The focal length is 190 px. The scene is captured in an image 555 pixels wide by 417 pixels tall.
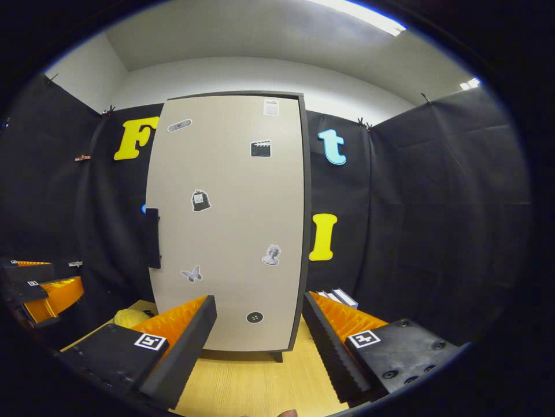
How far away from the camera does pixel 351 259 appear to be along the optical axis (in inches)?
38.54

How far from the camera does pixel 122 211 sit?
714 mm

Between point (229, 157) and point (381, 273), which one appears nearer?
point (229, 157)

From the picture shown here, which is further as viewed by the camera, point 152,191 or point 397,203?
point 397,203

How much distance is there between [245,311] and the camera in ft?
1.207

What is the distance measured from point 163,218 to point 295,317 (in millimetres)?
412

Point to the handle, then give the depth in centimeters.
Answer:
(151, 237), 33.9 centimeters

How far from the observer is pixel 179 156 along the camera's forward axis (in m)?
0.368

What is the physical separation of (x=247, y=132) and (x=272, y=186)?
156 mm

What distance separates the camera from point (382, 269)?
869mm

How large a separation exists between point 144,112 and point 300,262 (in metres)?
1.208

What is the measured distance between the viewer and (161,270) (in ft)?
1.132

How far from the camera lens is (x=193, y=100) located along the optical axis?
37.7 cm

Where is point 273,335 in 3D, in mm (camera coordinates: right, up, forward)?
(1, -368, 372)

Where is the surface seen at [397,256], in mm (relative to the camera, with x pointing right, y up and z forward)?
(644, -275, 805)

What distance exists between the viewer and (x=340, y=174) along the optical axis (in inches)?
38.78

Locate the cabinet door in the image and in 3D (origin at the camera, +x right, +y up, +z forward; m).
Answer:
[231, 219], at (-0.096, -0.027, 0.379)

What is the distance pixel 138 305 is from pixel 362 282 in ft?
3.952

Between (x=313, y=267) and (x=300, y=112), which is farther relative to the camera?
(x=313, y=267)
